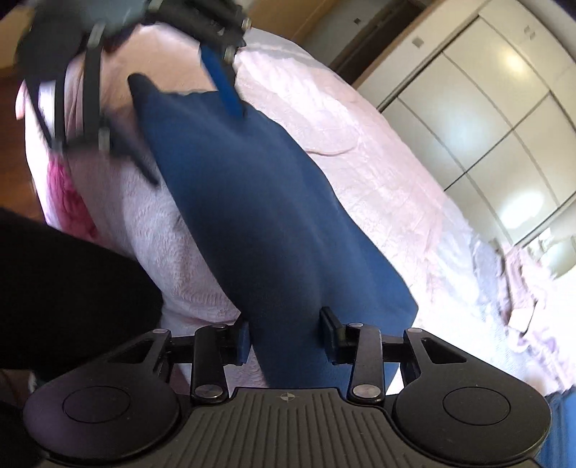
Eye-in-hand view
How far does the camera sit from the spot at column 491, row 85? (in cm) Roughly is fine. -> ~139 centimetres.
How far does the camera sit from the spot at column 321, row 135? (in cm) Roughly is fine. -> ~54 centimetres.
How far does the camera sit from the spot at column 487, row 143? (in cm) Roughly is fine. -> ~163 centimetres.
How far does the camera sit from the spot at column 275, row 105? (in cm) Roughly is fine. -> ~48 centimetres.
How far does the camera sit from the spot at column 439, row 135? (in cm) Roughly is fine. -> ~183 centimetres.
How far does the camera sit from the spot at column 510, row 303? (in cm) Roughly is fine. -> ~71 centimetres.
